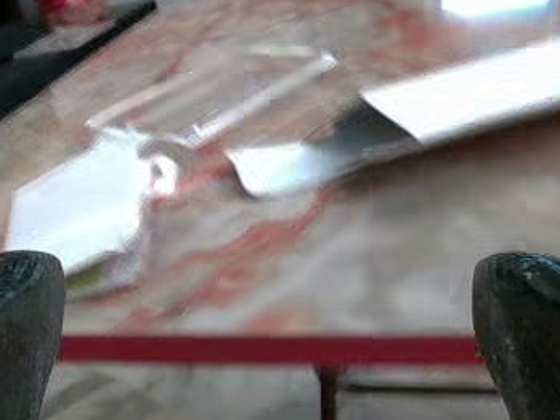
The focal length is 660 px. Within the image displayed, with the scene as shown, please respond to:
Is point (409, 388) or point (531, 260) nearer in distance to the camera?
point (531, 260)

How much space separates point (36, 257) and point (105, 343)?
0.200 metres

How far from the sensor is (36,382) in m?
0.087

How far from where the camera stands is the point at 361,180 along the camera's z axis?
0.352m

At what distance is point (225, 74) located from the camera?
22.71 inches

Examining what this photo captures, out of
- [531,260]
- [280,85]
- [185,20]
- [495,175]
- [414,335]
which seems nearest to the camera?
[531,260]

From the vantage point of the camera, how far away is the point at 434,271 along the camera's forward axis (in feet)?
0.894

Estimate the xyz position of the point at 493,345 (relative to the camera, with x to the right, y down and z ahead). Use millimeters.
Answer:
(31, 20, 98)

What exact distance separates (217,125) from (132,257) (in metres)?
0.171

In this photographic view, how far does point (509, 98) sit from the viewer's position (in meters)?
0.340

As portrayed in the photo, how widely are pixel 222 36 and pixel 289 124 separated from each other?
326 millimetres

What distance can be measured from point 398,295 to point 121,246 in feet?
0.429

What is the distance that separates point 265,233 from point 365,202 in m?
0.052

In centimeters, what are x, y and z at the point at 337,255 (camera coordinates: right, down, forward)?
(2.5, 2.1, 29.5)

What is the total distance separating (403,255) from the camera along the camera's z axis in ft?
0.940

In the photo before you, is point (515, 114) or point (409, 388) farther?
point (409, 388)

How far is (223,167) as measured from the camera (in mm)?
399

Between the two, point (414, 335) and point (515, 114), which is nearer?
point (414, 335)

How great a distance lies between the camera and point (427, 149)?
371mm

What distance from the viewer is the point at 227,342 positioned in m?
0.266

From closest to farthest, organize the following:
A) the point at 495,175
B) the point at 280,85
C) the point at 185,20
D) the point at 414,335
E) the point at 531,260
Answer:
the point at 531,260, the point at 414,335, the point at 495,175, the point at 280,85, the point at 185,20

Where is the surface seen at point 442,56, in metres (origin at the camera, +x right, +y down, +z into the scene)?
(0.123, -0.117, 0.513)

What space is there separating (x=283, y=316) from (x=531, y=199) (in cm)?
13.1
